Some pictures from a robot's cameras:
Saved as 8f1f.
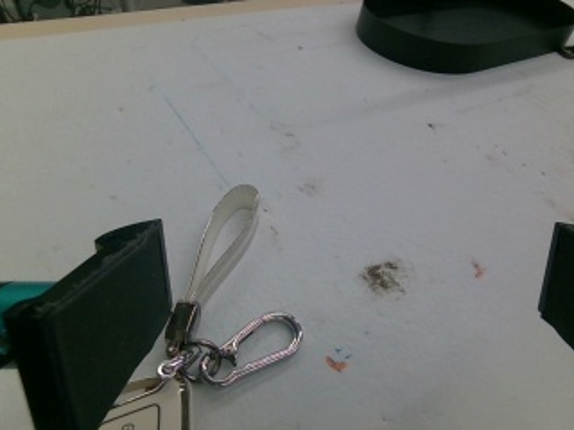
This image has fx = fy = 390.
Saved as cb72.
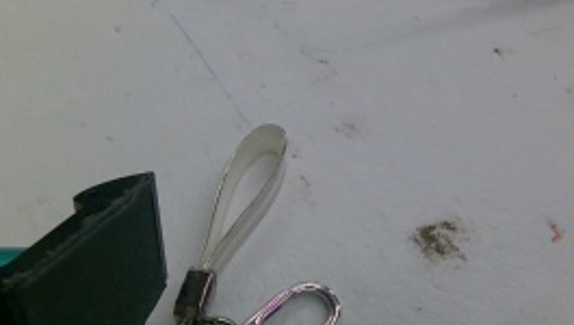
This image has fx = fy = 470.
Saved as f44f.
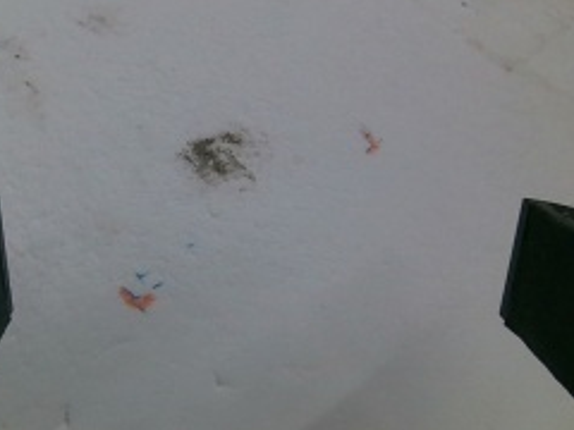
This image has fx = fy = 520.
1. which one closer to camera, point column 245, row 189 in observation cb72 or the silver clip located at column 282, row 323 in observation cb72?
the silver clip located at column 282, row 323 in observation cb72
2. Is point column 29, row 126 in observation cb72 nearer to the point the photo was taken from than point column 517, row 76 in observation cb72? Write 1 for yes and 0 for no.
1
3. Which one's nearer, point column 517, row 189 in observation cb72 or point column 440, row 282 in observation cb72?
point column 440, row 282 in observation cb72
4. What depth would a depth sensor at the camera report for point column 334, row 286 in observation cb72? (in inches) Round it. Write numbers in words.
seven inches
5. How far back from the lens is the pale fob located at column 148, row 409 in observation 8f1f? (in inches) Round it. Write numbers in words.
six inches
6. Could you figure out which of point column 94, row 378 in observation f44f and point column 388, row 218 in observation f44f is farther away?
point column 388, row 218 in observation f44f
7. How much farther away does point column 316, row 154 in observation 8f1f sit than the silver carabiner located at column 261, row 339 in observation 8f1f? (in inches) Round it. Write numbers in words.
four inches
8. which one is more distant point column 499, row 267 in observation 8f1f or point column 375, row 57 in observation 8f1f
point column 375, row 57 in observation 8f1f
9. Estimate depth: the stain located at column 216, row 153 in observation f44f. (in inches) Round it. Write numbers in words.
six inches
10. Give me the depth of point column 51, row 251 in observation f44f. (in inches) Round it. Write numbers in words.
five inches
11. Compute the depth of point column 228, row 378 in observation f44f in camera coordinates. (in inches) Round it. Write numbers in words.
five inches
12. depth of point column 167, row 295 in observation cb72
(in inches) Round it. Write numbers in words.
seven inches
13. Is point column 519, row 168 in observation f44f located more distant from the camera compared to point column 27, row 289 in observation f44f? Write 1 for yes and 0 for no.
1
